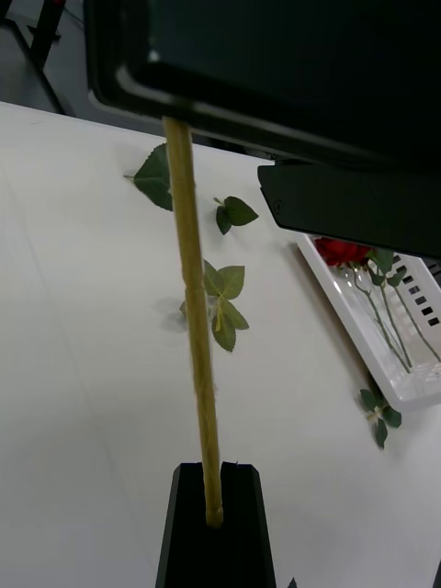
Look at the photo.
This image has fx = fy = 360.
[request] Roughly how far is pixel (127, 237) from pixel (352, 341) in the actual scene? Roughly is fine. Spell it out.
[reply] four hundred twenty-eight millimetres
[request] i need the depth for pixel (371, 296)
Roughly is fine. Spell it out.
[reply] seven hundred fifty-seven millimetres
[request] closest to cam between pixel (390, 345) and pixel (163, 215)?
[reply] pixel (163, 215)
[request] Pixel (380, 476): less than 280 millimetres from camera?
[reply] no
